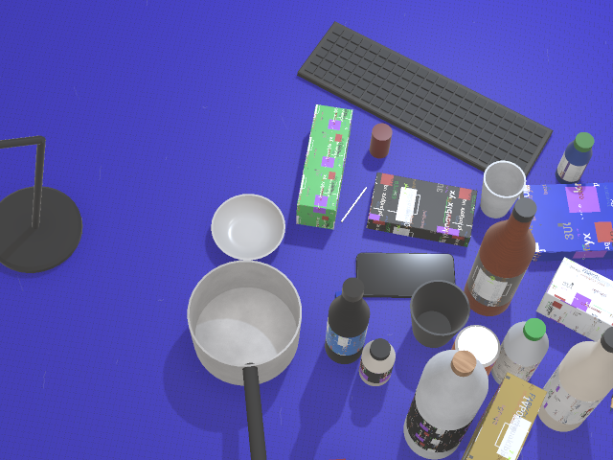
the bottle located at (445, 403) distance from the keyboard located at (422, 102) (meters) ... 0.7
closer to camera (the bottle located at (445, 403) vs the keyboard located at (422, 102)) ... bottle
the box located at (422, 209) depth (from camera) (meters) ... 1.8
sensor-to-cup located at (502, 184) distance (meters) ... 1.8
camera range to point (502, 435) (meters) ... 1.4
est. distance the cup located at (502, 184) to point (502, 435) (meters) ... 0.5
depth of point (159, 86) (meters) ... 1.9
